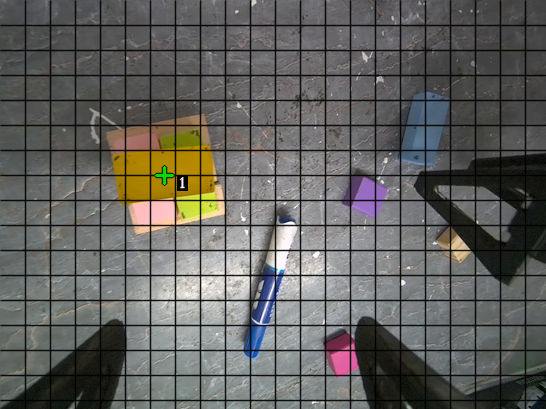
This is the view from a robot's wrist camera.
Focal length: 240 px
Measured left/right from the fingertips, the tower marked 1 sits 4 centimeters to the left.
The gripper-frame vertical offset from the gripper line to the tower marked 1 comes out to 4 centimeters up.
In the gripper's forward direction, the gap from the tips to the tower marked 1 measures 7 centimeters.
